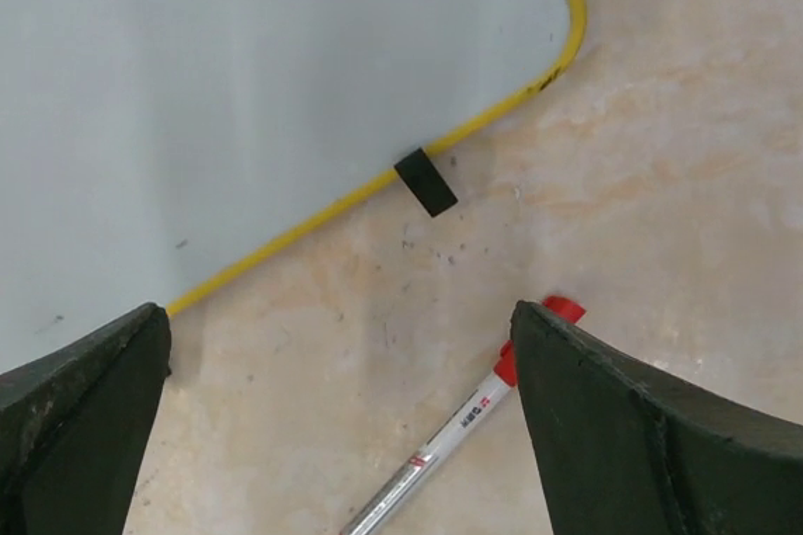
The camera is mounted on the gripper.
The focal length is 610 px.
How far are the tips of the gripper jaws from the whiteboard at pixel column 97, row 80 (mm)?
109 millimeters.
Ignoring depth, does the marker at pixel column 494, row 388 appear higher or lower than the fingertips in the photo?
Lower.
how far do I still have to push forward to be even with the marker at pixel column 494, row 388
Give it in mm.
29 millimeters.
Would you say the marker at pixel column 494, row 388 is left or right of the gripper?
Right.
